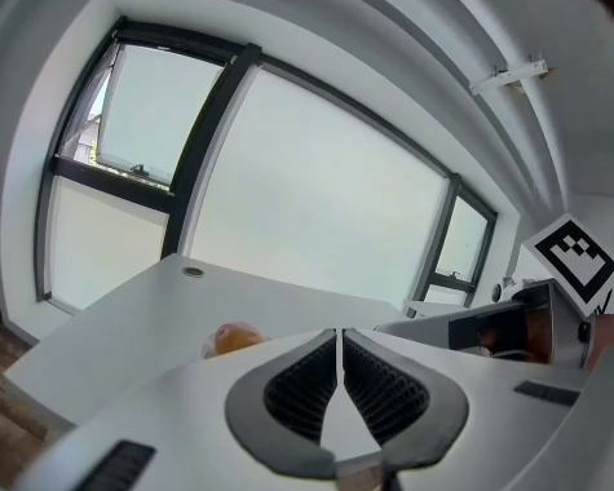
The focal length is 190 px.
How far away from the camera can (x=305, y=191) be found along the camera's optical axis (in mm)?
1053

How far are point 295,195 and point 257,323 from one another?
0.77m

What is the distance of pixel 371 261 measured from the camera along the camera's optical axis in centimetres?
125.6

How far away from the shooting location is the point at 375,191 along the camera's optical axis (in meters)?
1.16

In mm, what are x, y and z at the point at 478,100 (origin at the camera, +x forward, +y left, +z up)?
(672, -952, 842)

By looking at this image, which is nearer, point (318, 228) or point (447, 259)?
point (318, 228)

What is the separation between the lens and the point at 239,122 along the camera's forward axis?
0.89 meters

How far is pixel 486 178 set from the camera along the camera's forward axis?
3.415 feet

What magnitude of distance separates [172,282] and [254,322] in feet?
0.76

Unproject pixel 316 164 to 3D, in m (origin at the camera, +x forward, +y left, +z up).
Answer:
(1.033, -0.042, 0.450)

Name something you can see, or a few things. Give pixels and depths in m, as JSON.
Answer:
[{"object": "food", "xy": [235, 339], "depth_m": 0.263}]

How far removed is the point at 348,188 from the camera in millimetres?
1107

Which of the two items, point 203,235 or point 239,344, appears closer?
point 239,344

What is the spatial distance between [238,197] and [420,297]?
144.0 centimetres

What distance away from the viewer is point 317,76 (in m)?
0.86

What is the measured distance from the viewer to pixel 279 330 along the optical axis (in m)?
0.42

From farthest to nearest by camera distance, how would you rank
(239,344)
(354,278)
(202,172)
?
(354,278) → (202,172) → (239,344)

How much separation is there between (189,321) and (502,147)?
1.93 meters
